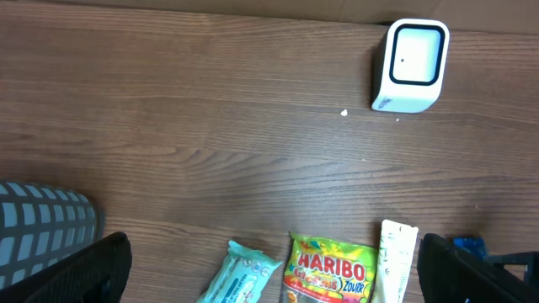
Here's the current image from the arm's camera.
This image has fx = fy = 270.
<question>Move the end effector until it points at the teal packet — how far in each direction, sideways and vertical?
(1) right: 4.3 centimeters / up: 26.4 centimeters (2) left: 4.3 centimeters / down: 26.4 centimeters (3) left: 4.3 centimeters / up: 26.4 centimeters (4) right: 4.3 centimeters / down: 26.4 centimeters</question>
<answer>2</answer>
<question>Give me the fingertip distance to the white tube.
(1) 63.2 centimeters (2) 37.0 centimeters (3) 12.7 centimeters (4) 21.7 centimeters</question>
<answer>2</answer>
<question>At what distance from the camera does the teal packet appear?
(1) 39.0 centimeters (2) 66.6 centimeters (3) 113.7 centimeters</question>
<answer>1</answer>
